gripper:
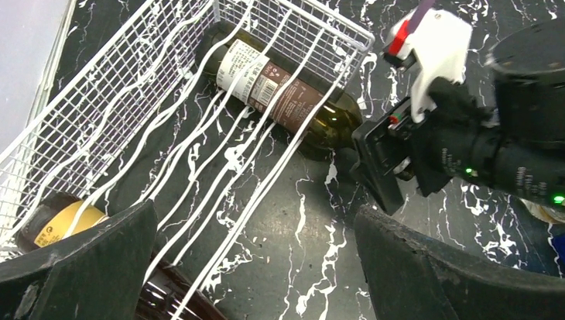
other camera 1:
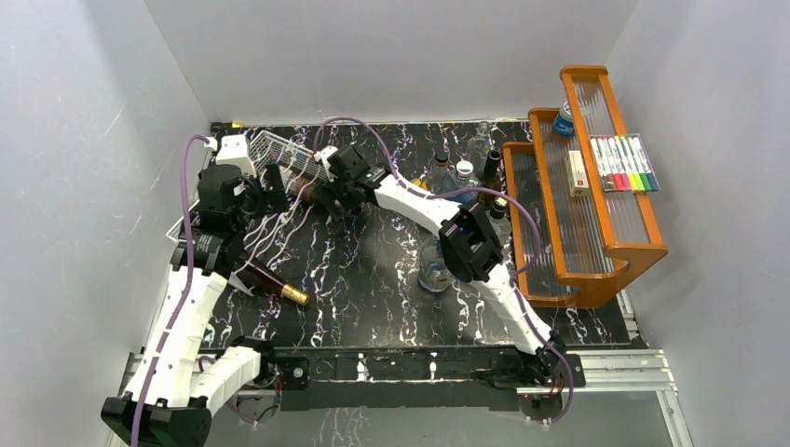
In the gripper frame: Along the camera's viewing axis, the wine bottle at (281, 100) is thirty-eight centimetres out.
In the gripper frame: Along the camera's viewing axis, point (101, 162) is forty-one centimetres out.
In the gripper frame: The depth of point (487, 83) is fifty centimetres.
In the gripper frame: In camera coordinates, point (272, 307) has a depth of thirty-eight centimetres.
